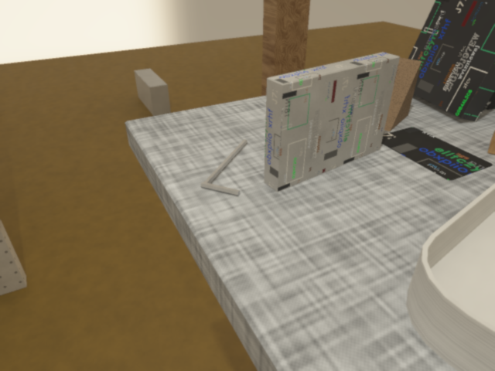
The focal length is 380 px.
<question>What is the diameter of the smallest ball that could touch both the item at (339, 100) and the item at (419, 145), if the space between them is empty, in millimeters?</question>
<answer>About 10 mm.</answer>
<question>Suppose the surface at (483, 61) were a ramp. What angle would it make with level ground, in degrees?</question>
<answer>About 73°.</answer>
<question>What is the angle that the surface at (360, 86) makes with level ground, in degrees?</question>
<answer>About 90°.</answer>
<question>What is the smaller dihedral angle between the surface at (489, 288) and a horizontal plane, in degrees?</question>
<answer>About 0°.</answer>
